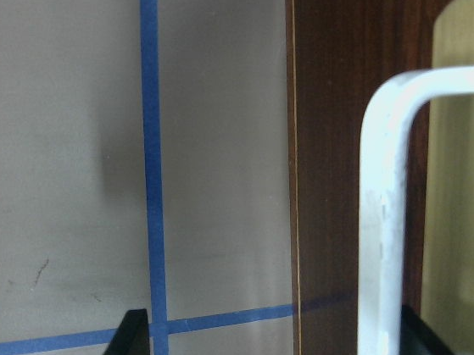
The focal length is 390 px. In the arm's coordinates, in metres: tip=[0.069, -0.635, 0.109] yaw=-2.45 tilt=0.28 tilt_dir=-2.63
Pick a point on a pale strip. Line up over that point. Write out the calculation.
Pale strip: at (471, 181)
Spot straight below the gripper: (209, 234)
Error right in the picture ≈ 0.051 m
Error up in the picture ≈ 0.060 m
Picture right, in the arm's axes = (cos(yaw), sin(yaw)) = (cos(-2.45), sin(-2.45)) = (-0.770, -0.638)
Picture up, in the arm's axes = (-sin(yaw), cos(yaw)) = (0.638, -0.770)
Move = error right × picture right + error up × picture up = 0.051 × (-0.770, -0.638) + 0.060 × (0.638, -0.770) = (-0.001, -0.079) m
Goal = tip + move = (0.069, -0.635) + (-0.001, -0.079) = (0.068, -0.714) m
Length of the move = √((-0.001)² + (-0.079)²) = 0.079 m
Lined up before the move (within 0.02 m)? 0.079 ≥ 0.02, so no
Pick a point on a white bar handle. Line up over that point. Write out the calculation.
White bar handle: at (381, 224)
Spot straight below the gripper: (209, 234)
Error right in the picture ≈ 0.021 m
Error up in the picture ≈ 0.049 m
Picture right, in the arm's axes = (cos(yaw), sin(yaw)) = (cos(-2.45), sin(-2.45)) = (-0.770, -0.638)
Picture up, in the arm's axes = (-sin(yaw), cos(yaw)) = (0.638, -0.770)
Move = error right × picture right + error up × picture up = 0.021 × (-0.770, -0.638) + 0.049 × (0.638, -0.770) = (0.015, -0.051) m
Goal = tip + move = (0.069, -0.635) + (0.015, -0.051) = (0.084, -0.686) m
Length of the move = √(0.015² + (-0.051)²) = 0.053 m
Lined up before the move (within 0.02 m)? 0.053 ≥ 0.02, so no
